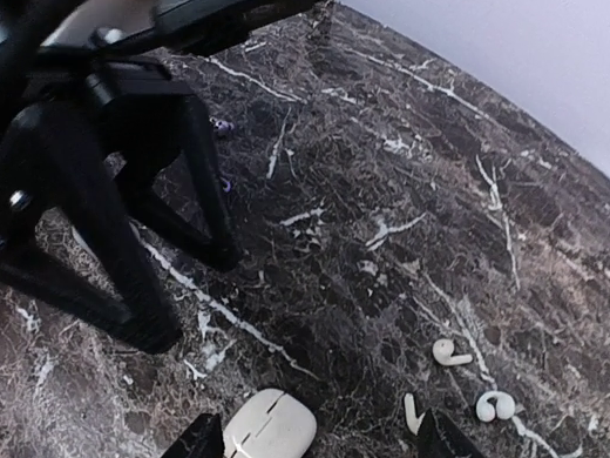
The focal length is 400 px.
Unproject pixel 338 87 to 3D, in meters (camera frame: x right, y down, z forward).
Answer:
(0.040, -0.172, 0.470)

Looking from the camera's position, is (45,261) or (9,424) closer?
(45,261)

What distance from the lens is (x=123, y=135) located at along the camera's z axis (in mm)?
161

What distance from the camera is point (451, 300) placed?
29.4 cm

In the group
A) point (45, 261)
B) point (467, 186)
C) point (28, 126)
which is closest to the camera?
point (28, 126)

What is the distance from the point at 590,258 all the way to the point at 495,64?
343mm

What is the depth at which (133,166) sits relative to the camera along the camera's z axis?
17.8 cm

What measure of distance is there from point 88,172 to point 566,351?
1.110 ft

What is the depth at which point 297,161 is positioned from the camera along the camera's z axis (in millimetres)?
377

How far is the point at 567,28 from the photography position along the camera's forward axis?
411 millimetres

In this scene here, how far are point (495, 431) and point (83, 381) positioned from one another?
279 mm

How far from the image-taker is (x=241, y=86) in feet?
1.492

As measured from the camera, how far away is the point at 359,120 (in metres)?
0.429

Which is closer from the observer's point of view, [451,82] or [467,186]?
[467,186]

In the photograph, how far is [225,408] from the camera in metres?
0.231

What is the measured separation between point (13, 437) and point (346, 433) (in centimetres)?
22.2

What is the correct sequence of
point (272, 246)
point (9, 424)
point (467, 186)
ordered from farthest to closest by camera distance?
point (467, 186) → point (272, 246) → point (9, 424)

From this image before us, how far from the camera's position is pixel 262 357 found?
0.255 meters

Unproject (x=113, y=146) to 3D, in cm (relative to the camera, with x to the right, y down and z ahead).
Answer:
(-8.7, -3.7, 16.6)

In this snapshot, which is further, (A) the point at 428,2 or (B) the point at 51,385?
(A) the point at 428,2

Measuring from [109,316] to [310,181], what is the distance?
0.269m

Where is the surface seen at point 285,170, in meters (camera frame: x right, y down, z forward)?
(-0.018, -0.053, 0.367)

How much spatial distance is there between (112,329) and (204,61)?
0.461 meters
